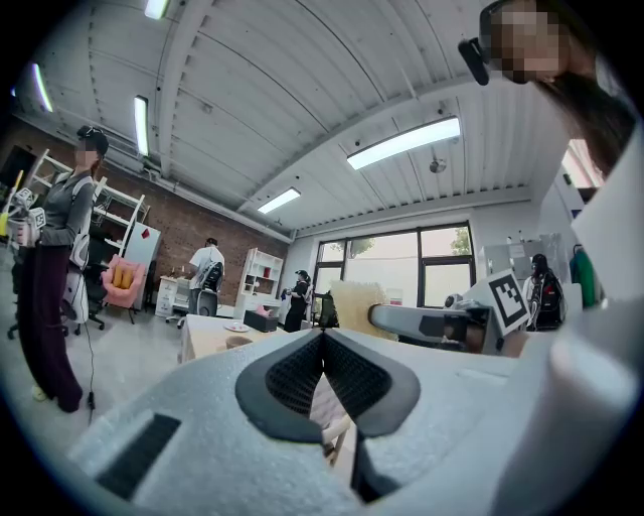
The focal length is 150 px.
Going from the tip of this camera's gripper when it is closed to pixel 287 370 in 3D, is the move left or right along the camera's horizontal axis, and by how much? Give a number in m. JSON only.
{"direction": "left", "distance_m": 0.026}

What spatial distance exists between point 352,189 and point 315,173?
734 mm

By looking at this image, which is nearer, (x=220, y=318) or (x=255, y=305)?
(x=220, y=318)

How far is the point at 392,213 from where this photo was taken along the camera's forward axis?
2841 mm

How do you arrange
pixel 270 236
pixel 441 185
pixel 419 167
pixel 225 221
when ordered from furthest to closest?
pixel 270 236, pixel 225 221, pixel 441 185, pixel 419 167

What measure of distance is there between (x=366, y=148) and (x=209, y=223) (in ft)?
12.346

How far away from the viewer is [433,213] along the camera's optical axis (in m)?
2.406

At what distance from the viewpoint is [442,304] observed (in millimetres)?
2135

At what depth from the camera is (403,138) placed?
119.0 centimetres

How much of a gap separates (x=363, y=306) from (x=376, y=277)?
3130 mm

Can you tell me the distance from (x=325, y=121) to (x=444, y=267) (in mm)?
2925

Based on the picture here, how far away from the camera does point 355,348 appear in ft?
0.251

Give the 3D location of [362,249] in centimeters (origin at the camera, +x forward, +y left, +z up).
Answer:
(350.8, -95.1, 13.2)

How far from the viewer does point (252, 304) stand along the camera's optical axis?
131.14 inches

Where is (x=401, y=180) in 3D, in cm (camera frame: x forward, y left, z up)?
(214.6, -128.3, 119.6)

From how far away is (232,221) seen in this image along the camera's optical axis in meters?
3.684

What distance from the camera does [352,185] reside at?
250.7 centimetres

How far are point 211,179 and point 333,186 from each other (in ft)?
8.511

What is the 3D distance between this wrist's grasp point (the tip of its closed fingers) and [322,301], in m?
3.172

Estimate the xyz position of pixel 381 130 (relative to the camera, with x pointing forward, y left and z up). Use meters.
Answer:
(1.432, -0.703, 1.475)

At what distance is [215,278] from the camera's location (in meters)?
1.847

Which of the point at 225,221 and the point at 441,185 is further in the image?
the point at 225,221

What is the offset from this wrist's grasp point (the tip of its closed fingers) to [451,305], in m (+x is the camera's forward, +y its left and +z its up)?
(0.045, -0.157, -0.012)

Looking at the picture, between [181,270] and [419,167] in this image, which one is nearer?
[419,167]

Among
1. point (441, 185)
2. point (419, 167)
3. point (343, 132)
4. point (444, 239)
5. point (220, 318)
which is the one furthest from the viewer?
point (444, 239)

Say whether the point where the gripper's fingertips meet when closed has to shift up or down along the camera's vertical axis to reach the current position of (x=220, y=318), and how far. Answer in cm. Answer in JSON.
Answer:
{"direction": "down", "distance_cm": 37.9}

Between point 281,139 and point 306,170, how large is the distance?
25.91 inches
